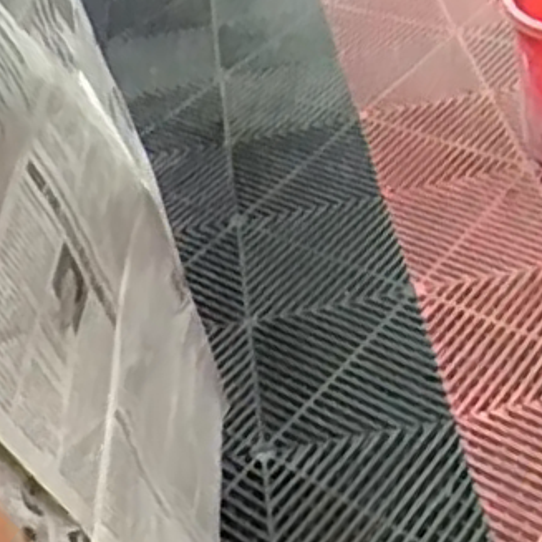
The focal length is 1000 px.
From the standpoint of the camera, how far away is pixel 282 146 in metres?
1.487

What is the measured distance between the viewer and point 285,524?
0.964 meters

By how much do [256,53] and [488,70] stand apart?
1.276 ft

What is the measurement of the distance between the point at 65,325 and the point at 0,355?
2.87 inches

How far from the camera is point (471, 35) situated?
1.686m

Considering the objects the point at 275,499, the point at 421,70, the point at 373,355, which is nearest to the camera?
the point at 275,499

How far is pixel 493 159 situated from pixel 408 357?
1.312 feet

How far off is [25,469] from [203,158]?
1058mm

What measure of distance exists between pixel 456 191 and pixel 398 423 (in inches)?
16.13

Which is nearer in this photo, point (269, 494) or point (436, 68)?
point (269, 494)

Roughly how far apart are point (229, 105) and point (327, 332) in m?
0.564

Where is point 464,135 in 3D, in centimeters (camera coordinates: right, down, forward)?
(28.1, -19.7, 143.7)

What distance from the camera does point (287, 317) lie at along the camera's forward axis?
3.915 feet

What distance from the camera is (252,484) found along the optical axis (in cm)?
100.5

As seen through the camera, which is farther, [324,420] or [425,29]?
[425,29]

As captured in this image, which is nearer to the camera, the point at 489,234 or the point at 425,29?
the point at 489,234

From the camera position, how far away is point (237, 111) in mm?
1570

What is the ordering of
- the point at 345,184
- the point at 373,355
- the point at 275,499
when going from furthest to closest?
1. the point at 345,184
2. the point at 373,355
3. the point at 275,499

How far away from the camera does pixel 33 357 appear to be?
49.0cm

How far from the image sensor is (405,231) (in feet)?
4.211

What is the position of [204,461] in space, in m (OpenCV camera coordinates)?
(-0.052, 0.150, 0.807)

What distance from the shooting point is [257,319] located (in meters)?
1.200

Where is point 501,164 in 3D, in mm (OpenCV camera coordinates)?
(318, -146, 1367)
